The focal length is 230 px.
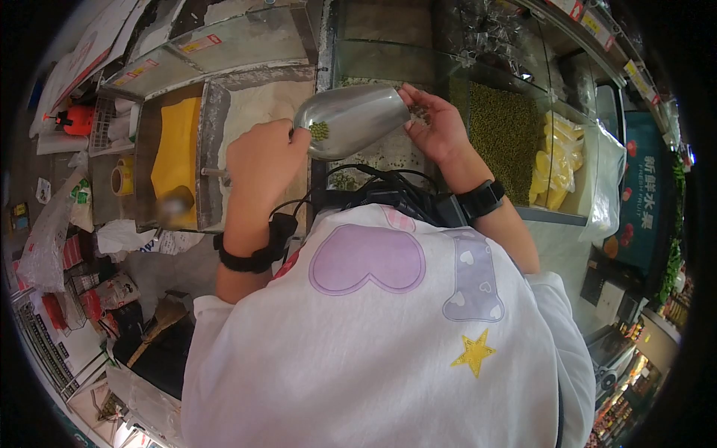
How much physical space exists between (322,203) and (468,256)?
334mm

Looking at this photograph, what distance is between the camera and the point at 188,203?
514mm

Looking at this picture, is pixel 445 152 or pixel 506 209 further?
pixel 445 152

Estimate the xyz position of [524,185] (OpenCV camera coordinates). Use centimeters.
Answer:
(48.9, -11.1, 49.9)

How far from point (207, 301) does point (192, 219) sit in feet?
1.212

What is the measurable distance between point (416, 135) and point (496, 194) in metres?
0.137

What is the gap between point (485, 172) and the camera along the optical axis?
25.2 centimetres

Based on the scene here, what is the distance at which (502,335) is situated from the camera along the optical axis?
0.408 ft

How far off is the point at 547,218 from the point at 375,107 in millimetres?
846

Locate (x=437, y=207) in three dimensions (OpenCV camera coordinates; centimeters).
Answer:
(10.6, -2.2, 26.3)

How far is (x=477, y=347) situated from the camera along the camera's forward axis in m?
0.123

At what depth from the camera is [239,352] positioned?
134 mm

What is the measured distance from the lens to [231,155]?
215 millimetres

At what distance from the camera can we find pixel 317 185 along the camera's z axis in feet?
1.439

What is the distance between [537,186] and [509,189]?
13.2 centimetres

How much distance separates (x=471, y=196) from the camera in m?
0.253

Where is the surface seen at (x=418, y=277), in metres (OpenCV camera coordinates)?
(0.049, 0.036, 0.153)

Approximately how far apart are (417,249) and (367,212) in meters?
0.072

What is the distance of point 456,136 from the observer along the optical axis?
25.7 cm
